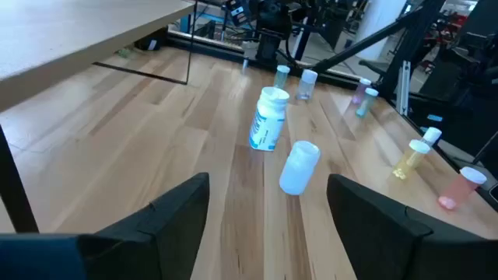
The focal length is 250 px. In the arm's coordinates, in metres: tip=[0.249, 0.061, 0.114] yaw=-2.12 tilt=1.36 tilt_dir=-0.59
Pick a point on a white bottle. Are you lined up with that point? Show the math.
White bottle: at (268, 120)
Spot straight below the gripper: below the image
Gap right in the image ~ 0.030 m
Gap up in the image ~ 0.226 m
Image right, in the arm's axes = (cos(yaw), sin(yaw)) = (cos(-2.12), sin(-2.12)) = (-0.522, -0.853)
Image up, in the arm's axes = (-sin(yaw), cos(yaw)) = (0.853, -0.522)
Move = gap right * image right + gap up * image up = 0.030 * (-0.522, -0.853) + 0.226 * (0.853, -0.522) = (0.177, -0.144) m
Target = tip + move = (0.249, 0.061) + (0.177, -0.144) = (0.426, -0.083) m
Distance to move = sqrt(0.177**2 + (-0.144)**2) = 0.228 m
Lined up (within 0.02 m)? 0.228 >= 0.02, so no
